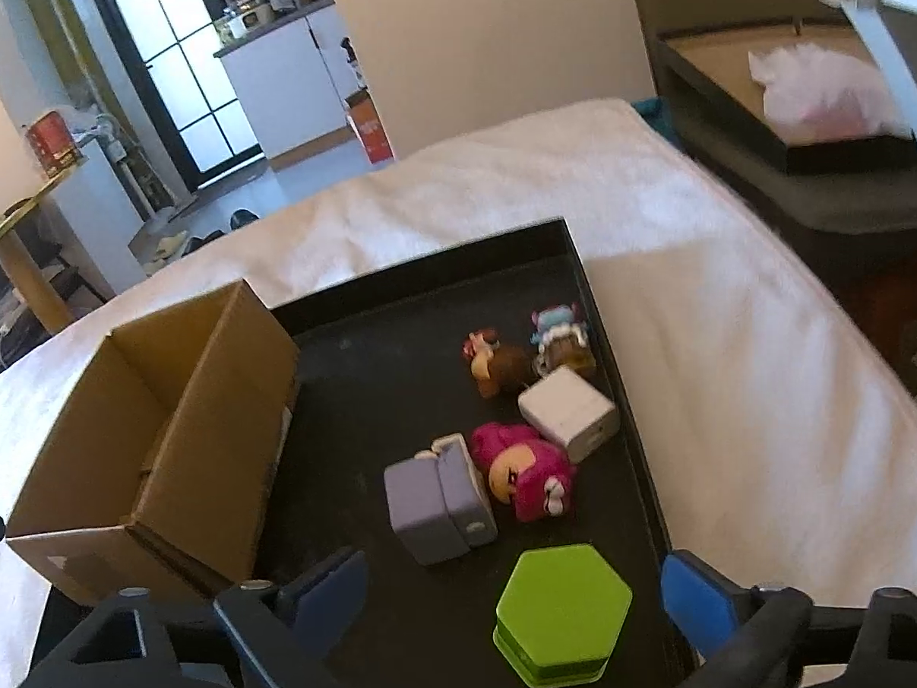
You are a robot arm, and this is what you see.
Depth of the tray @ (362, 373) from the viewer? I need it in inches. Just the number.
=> 15.8
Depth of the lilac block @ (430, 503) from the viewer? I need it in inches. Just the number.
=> 10.2
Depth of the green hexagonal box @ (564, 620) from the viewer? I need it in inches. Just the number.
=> 7.8
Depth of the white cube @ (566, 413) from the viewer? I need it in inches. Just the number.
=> 11.9
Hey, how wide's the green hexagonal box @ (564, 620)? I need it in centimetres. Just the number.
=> 4.7
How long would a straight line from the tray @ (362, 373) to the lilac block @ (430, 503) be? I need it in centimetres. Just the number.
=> 17.3
